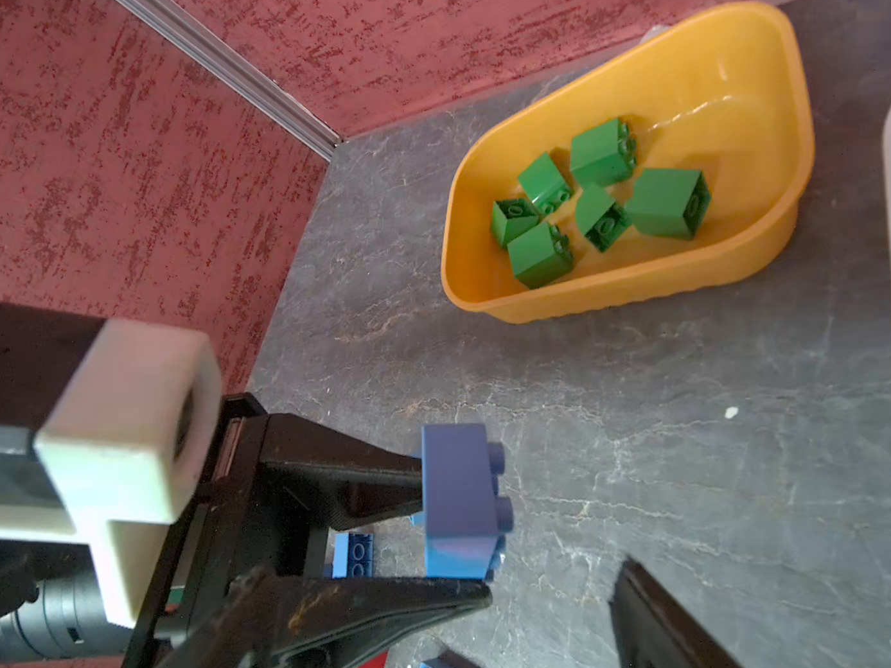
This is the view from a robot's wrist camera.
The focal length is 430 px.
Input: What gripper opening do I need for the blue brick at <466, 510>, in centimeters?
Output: Approx. 2.6 centimeters
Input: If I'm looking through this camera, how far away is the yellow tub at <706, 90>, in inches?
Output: Approx. 12.1 inches
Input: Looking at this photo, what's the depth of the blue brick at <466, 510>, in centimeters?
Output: Approx. 12.4 centimeters
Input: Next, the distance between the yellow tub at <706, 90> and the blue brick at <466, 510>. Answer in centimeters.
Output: Approx. 33.6 centimeters
